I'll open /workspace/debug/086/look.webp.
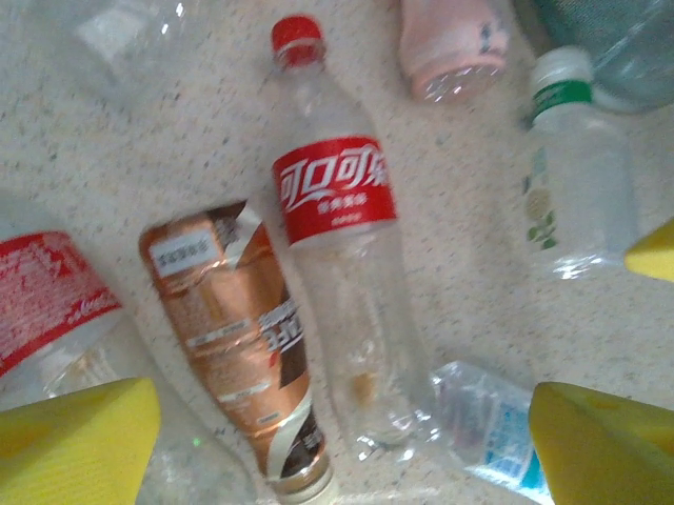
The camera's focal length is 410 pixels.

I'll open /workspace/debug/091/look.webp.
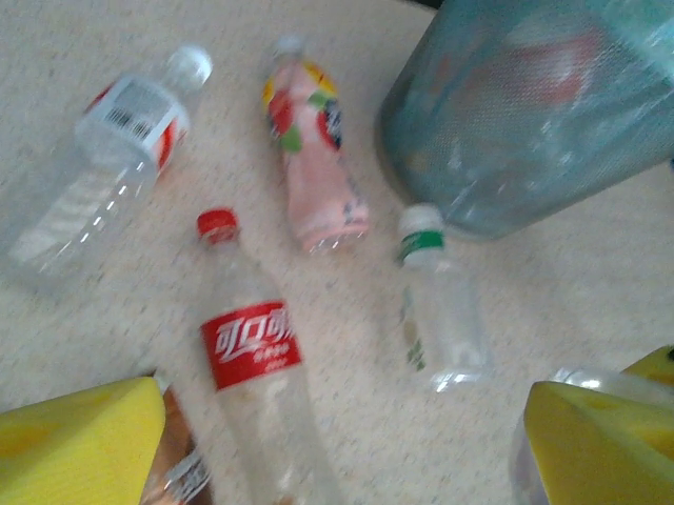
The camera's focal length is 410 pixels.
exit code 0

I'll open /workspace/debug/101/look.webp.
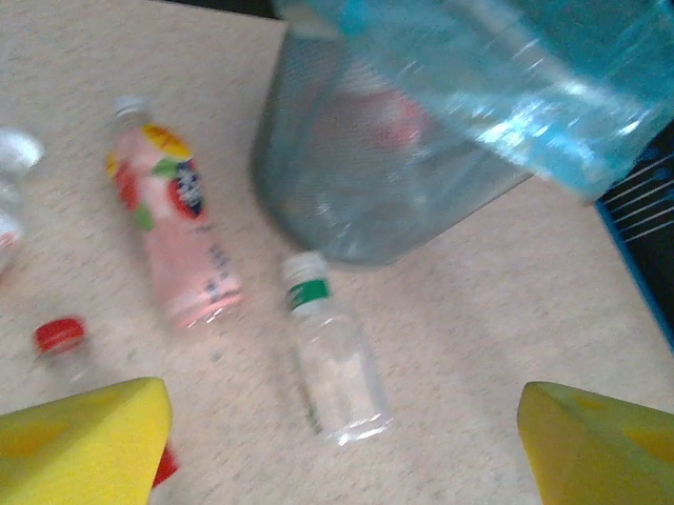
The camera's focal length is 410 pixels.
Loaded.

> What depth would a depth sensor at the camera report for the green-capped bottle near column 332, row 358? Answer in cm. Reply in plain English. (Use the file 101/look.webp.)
Depth: 32.7 centimetres.
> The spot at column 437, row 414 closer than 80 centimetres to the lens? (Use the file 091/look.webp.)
Yes.
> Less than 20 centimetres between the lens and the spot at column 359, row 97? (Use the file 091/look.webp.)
No.
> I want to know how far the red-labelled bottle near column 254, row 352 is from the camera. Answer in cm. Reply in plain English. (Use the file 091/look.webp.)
25.6 centimetres.
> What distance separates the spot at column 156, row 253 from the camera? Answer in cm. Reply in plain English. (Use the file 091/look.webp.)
Close to 31.6 centimetres.
